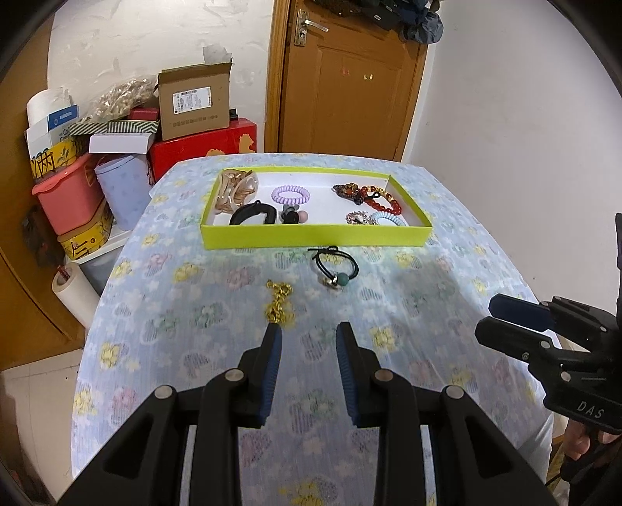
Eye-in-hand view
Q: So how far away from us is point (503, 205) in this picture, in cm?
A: Around 92.9cm.
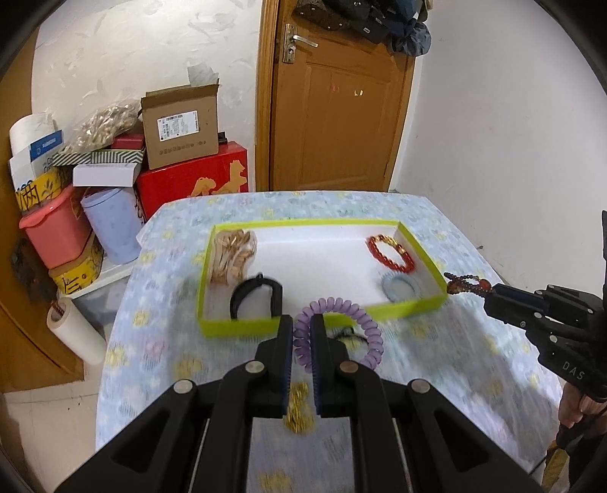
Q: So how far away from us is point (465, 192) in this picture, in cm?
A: Around 104.5cm.
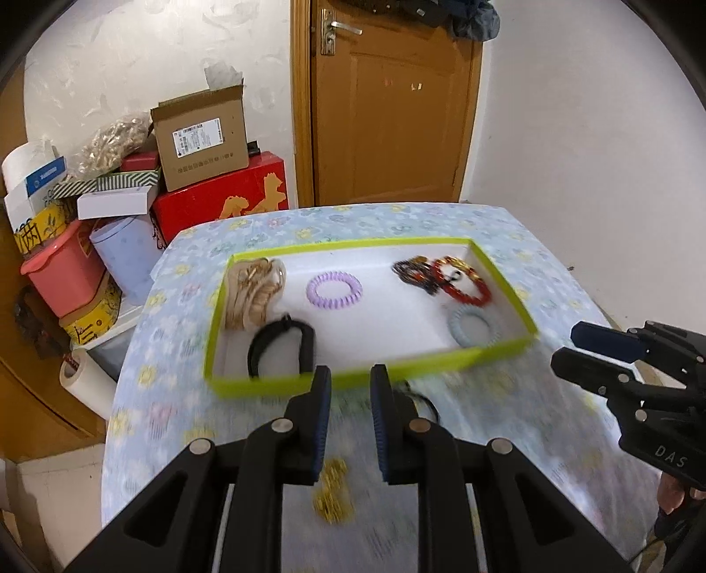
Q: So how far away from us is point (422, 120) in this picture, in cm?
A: Around 94.0cm.
